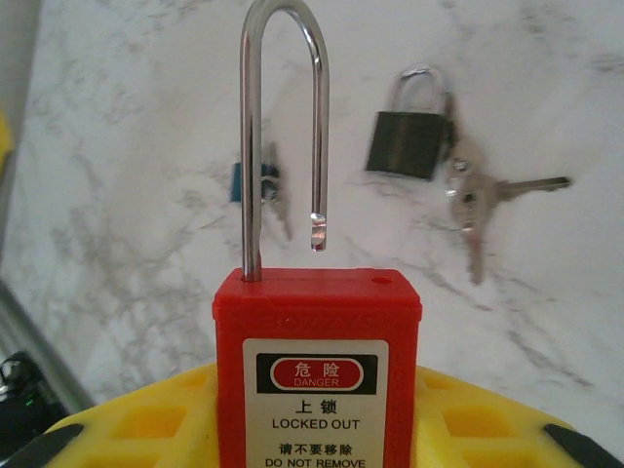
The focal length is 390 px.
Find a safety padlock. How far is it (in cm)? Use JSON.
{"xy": [410, 141], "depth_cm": 16.4}
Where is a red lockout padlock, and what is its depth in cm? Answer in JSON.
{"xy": [317, 343], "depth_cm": 6.9}
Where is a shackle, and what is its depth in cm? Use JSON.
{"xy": [317, 43], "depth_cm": 8.5}
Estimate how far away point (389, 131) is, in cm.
17.1
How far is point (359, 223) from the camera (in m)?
0.19
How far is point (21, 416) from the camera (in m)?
0.39
